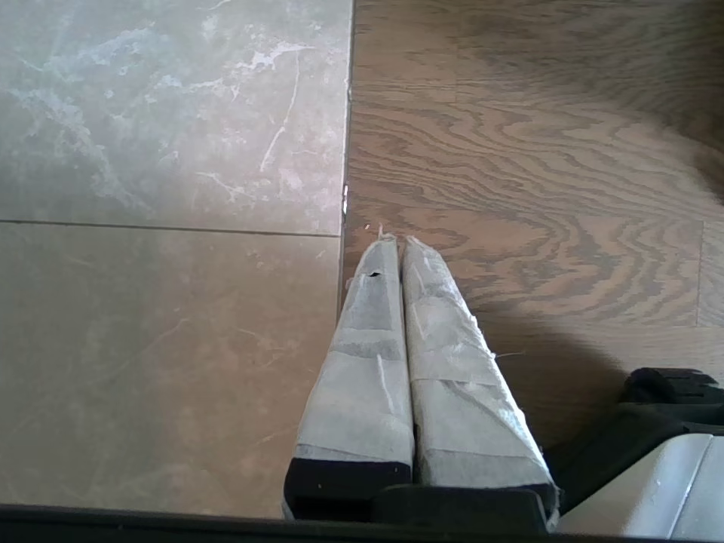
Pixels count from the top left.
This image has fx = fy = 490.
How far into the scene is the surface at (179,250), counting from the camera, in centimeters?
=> 61.1 cm
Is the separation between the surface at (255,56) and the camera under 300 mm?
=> no
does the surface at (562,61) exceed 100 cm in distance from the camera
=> no
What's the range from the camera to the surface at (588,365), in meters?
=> 0.612 m
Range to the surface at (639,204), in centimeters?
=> 60.8 cm
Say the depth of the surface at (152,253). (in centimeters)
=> 61.1 cm
